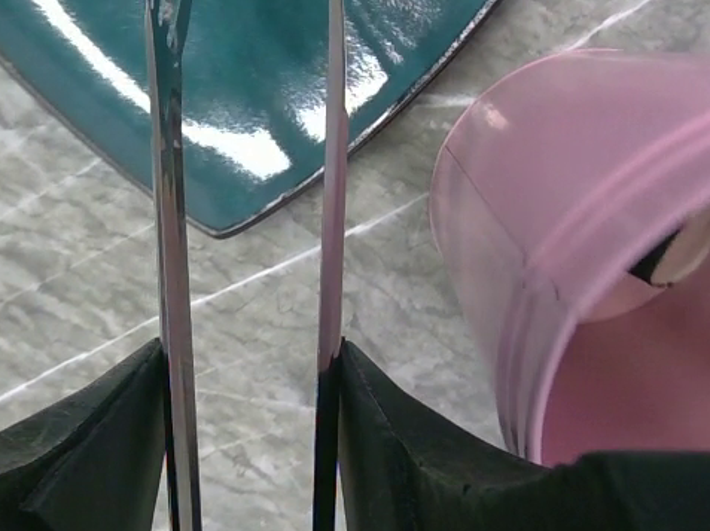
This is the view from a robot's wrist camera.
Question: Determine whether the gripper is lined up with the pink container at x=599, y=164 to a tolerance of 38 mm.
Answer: Nope.

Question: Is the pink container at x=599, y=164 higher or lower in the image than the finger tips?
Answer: Higher.

